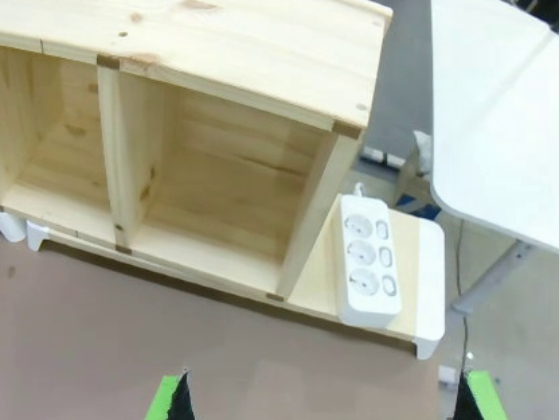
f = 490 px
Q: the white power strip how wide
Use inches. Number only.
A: 2.9
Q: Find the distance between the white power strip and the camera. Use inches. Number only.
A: 23.5
